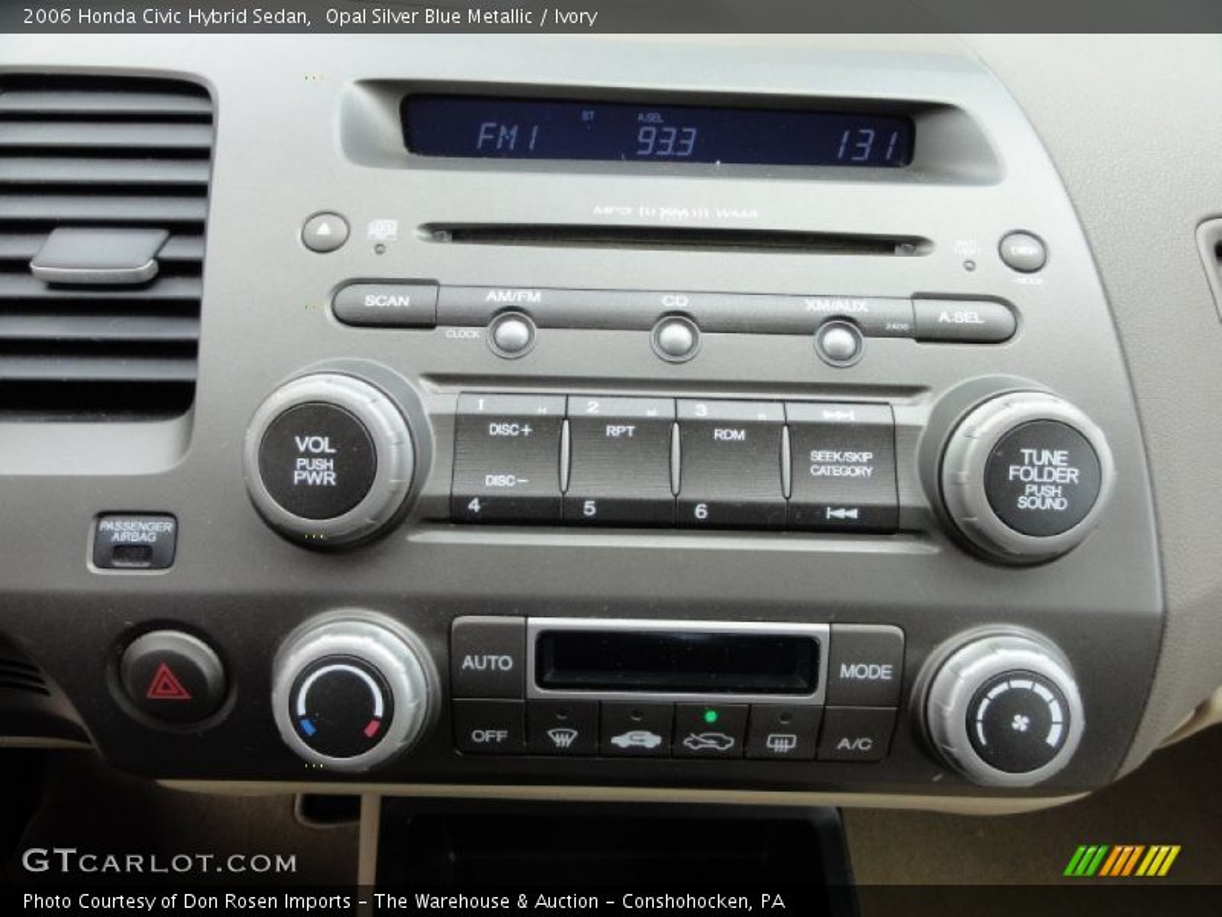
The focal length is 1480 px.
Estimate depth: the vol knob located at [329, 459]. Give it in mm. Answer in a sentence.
Measured from the camera, the vol knob located at [329, 459] is 359 mm away.
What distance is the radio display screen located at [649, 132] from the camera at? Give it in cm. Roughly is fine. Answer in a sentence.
The estimated depth of the radio display screen located at [649, 132] from the camera is 41 cm.
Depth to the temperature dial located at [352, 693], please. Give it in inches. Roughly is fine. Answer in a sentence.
Along the camera's viewing axis, the temperature dial located at [352, 693] is 14 in out.
